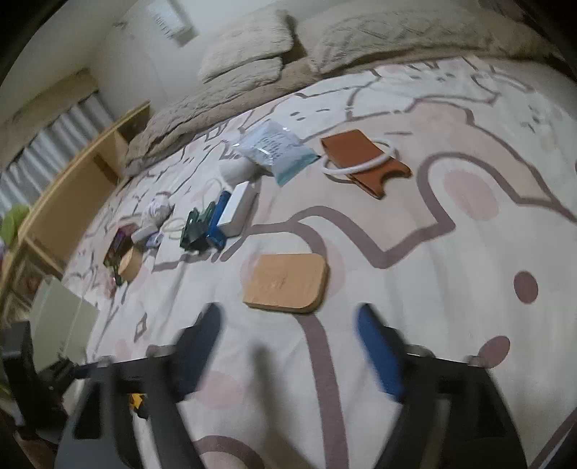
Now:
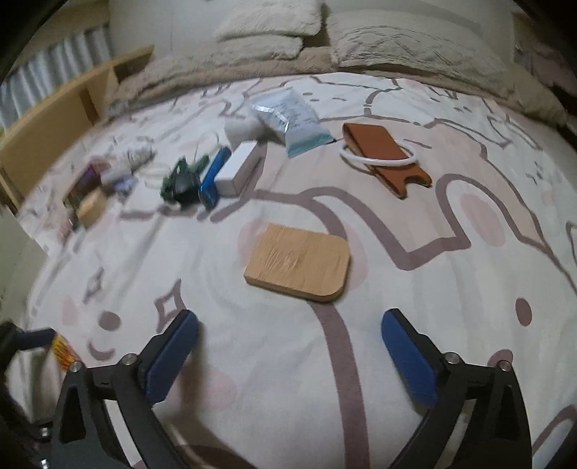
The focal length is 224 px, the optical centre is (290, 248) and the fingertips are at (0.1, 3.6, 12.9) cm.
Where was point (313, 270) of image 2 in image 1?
[293, 287]
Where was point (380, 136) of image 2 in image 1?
[356, 140]
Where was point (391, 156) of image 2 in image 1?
[366, 158]
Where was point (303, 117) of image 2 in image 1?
[284, 145]
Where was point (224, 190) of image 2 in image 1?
[228, 232]
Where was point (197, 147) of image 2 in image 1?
[203, 196]
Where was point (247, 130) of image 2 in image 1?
[240, 171]
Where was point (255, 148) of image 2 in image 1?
[248, 187]
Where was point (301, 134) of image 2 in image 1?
[285, 162]
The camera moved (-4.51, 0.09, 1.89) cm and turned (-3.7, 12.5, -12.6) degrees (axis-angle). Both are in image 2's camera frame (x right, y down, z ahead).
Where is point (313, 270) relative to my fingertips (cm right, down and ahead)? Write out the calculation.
Match in image 1: (293, 287)
Lens distortion: small
Corrected for the turn = (293, 287) rotated by (3.7, -12.5, 12.6) degrees = (237, 267)
Shift in x = 237 - 313 = -76 px
Pixels from centre = 237 - 290 = -53 px
Depth = (focal length · move right - pixels from centre · move ahead) / shift = (224 · (-4.51) - (-53) · 1.89) / (-76) = (-1010.24 - (-100.17)) / (-76) = -910.07 / (-76) = 12.0 cm
Right of the camera = (x - centre x) · depth / focal length = (313 - 290) · 12.0 / 224 = 1.2 cm
Down from the camera = (y - centre y) · depth / focal length = (270 - 248) · 12.0 / 224 = 1.2 cm
From the fingertips = (right, down, depth) - fingertips = (1.2, 1.2, 12.0) - (0.1, 3.6, 12.9) = (1.1, -2.4, -0.9) cm
Between the fingers? no
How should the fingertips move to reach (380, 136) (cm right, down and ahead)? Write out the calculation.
Match in image 1: (356, 140)
Lens distortion: too large to triangulate
Estimated depth ≈ 19.4 cm
Right of the camera ≈ 9.2 cm
Down from the camera ≈ -11.4 cm
From the fingertips = (right, down, depth) - fingertips = (9.2, -11.4, 19.4) - (0.1, 3.6, 12.9) = (9.1, -15.0, 6.5) cm
Between the fingers? no
